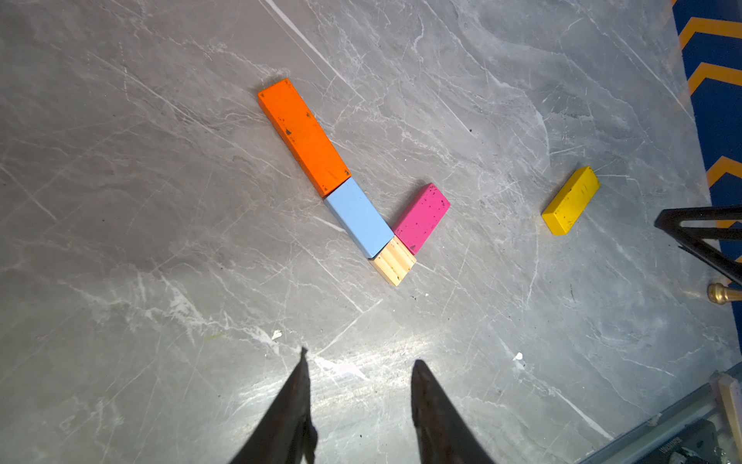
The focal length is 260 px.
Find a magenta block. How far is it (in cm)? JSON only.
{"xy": [421, 218], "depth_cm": 23.4}
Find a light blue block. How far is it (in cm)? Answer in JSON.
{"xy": [359, 217], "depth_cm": 21.5}
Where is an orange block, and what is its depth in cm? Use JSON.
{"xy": [304, 135], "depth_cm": 20.7}
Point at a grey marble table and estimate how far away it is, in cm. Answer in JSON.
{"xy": [121, 240], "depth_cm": 17.5}
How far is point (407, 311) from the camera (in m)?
0.238
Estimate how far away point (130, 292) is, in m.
0.174
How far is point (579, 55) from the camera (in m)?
0.357
